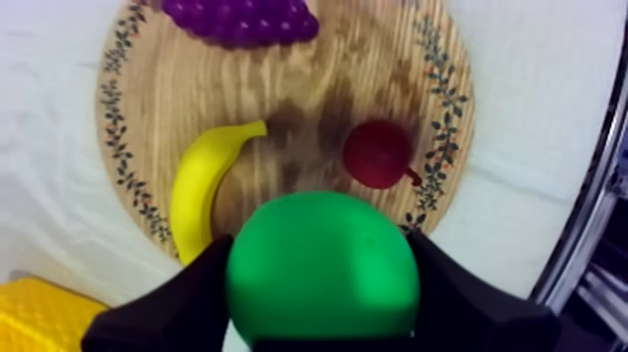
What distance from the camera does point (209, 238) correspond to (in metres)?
0.301

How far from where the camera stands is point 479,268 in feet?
1.037

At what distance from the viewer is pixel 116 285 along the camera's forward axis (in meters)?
0.365

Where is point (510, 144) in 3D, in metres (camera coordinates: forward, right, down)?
(0.283, 0.173, -0.030)

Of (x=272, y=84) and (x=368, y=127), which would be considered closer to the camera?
(x=368, y=127)

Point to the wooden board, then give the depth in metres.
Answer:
(289,102), 0.291 metres

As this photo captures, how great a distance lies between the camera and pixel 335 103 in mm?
287

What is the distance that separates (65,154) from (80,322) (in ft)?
0.622

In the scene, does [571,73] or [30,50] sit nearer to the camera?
[571,73]

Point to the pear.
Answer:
(322, 272)

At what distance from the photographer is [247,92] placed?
0.952 ft

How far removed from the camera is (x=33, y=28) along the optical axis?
287mm

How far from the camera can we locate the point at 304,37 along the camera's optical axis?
0.854 ft

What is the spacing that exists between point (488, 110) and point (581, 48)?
121 millimetres

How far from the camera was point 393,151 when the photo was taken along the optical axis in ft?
0.828

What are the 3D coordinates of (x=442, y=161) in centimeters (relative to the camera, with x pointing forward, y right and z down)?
(28.2, 10.5, -1.4)

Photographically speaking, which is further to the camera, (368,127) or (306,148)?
(306,148)

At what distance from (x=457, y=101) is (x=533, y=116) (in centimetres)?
8.0

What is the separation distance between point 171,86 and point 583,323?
522 mm
